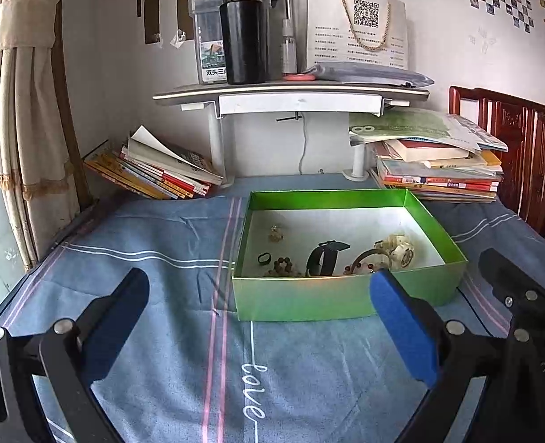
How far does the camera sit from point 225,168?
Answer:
Approx. 65.0 centimeters
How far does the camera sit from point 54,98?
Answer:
Approx. 35.1 centimeters
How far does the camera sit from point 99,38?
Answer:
Approx. 49.1 centimeters
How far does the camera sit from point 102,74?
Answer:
Approx. 54.5 centimeters
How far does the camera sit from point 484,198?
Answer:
Approx. 49.8 centimeters
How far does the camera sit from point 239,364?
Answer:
Approx. 26.1 centimeters
